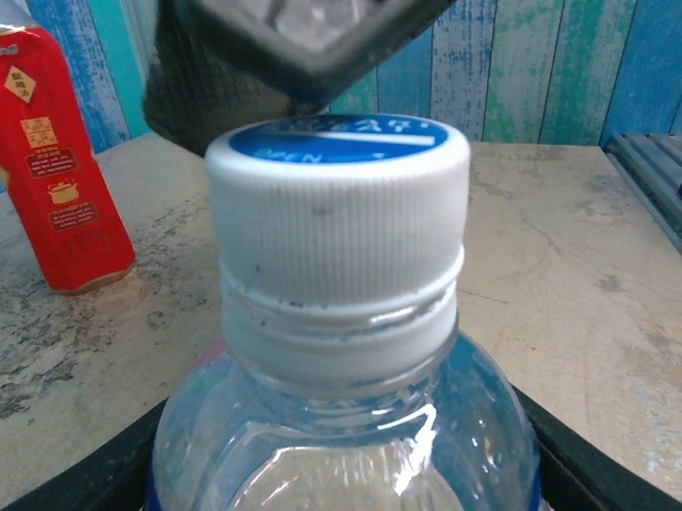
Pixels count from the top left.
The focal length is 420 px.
(1) Is it more than 0.9 m from the camera to pixel (455, 80)?
Solution: nope
(2) Is it more than 0.2 m from the camera to pixel (183, 199)?
Solution: yep
(3) Is it more than 0.11 m from the camera to pixel (604, 328)?
Solution: yep
(4) Is it more than 0.1 m from the camera to pixel (517, 432)?
Solution: nope
(5) Is it more than 0.2 m from the camera to pixel (81, 79)?
Solution: yep
(6) Is it more than 0.4 m from the camera to pixel (206, 307)?
Solution: nope
(7) What's the distance between pixel (455, 80) and pixel (636, 452)? I need it in m.
Solution: 0.546
